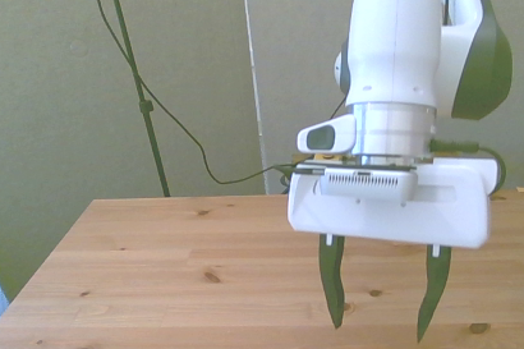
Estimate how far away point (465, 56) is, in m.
0.507
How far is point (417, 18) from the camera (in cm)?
43.3
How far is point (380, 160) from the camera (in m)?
0.459
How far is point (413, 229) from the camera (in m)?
0.468
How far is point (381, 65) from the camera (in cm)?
44.0
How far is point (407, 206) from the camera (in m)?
0.468
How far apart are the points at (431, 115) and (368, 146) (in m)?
0.065
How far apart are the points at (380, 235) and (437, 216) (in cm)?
5.8
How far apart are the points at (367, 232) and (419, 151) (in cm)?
9.1
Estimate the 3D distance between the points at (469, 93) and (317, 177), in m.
0.179
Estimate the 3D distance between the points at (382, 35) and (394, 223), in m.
0.167
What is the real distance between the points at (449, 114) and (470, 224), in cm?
15.4
